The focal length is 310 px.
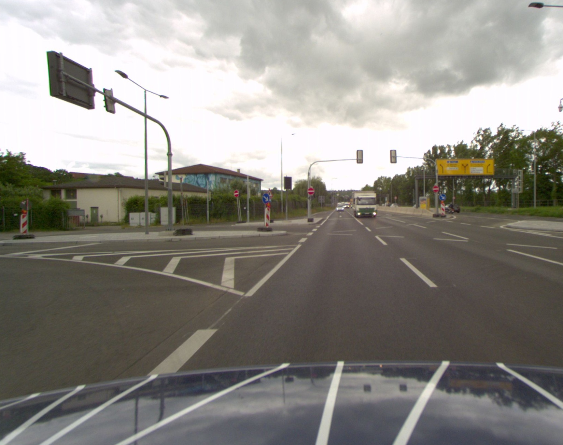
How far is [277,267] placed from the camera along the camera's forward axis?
8.69 meters

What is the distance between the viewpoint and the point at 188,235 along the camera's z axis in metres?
17.4

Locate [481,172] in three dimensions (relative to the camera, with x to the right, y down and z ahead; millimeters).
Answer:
(30851, -7595, 42223)

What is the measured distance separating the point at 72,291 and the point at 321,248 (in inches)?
286

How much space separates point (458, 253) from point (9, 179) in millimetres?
56522

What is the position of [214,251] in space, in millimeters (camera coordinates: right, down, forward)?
(-2350, 1065, 12628)

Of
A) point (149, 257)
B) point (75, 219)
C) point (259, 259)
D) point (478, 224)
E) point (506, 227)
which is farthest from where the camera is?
point (75, 219)

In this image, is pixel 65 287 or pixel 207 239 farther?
pixel 207 239

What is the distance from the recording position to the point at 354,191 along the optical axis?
121ft

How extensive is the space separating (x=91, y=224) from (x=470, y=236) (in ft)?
156

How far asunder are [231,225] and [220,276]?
71.6 feet

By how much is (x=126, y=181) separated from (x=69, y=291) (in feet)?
159

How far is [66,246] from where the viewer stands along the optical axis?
57.0 feet

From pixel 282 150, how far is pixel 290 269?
1422 inches

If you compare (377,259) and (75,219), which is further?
(75,219)

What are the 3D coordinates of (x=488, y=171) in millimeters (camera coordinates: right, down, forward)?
(31920, -7657, 42040)

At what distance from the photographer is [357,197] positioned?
35998 millimetres

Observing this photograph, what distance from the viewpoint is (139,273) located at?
930 cm

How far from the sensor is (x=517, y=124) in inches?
2340

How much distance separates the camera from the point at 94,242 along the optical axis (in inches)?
682

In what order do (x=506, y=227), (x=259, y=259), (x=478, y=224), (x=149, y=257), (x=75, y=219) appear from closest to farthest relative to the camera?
(x=259, y=259)
(x=149, y=257)
(x=506, y=227)
(x=478, y=224)
(x=75, y=219)

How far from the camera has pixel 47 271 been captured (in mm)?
10299

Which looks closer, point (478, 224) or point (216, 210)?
point (478, 224)
